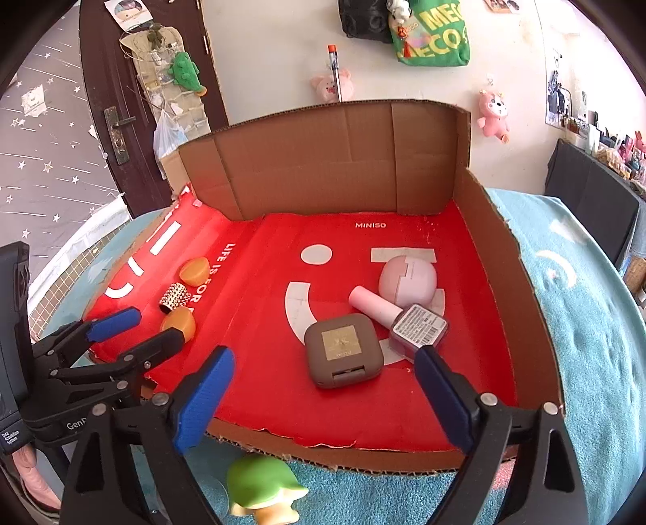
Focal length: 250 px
Q: For the pink nail polish bottle to end up at the green turtle toy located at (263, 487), does it shift right or left?
[A] left
[B] right
A: [A]
Q: Pick farther or closer: relative to the camera, which way must the brown compact move to reach the green turtle toy?
[A] closer
[B] farther
A: [A]
Q: Robot gripper fingers open to 0.9 inches: is the brown compact too wide to fit between them?
[A] Yes
[B] No
A: [A]
Q: Would a robot that picked up the green turtle toy and carried it to the pink nail polish bottle need to move it farther from the camera or closer to the camera?
[A] farther
[B] closer
A: [A]
Q: To get to the brown compact, does the green turtle toy need to travel up or down in the frame?
[A] up
[B] down
A: [A]
